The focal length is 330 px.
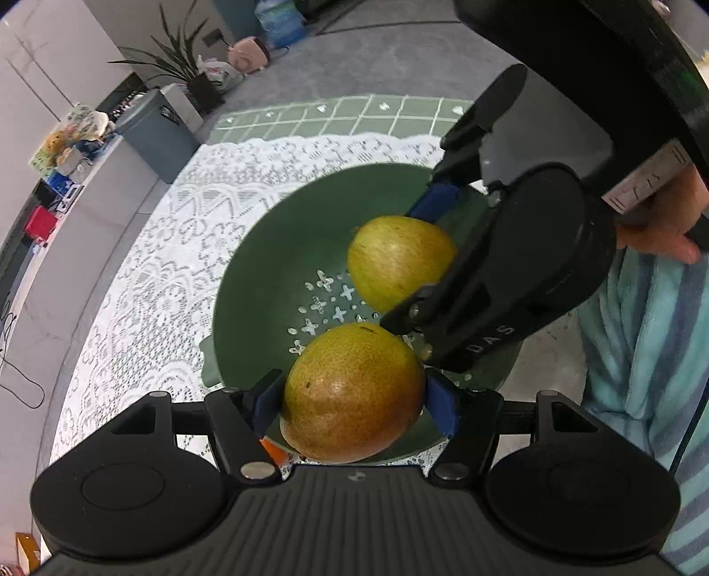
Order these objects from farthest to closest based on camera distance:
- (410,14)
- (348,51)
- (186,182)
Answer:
(410,14)
(348,51)
(186,182)

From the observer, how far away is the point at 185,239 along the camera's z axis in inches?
15.04

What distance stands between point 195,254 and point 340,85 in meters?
1.260

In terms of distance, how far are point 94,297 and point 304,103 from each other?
1322 mm

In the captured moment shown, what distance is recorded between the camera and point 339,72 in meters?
1.316

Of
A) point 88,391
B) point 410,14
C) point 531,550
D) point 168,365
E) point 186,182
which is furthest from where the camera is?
point 410,14

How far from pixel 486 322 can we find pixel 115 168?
5.239 ft

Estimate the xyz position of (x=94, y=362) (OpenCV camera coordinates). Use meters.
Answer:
(-0.365, 0.093, 0.348)

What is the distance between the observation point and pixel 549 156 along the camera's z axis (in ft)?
0.283

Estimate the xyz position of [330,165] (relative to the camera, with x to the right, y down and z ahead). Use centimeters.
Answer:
(-2.9, -15.1, 36.0)

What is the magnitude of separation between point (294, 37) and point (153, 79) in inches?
38.90

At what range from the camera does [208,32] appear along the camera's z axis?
4.850ft

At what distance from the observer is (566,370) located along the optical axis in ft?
0.648

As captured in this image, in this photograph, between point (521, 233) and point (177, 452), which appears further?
point (521, 233)

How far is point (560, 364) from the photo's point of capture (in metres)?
0.201

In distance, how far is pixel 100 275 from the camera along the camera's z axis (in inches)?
45.97

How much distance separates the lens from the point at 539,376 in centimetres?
20.3

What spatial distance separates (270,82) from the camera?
4.890 ft

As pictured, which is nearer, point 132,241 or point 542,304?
point 542,304

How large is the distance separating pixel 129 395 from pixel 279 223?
0.273 meters

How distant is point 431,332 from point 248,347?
0.428ft

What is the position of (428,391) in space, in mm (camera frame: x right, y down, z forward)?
(30, 39, 128)
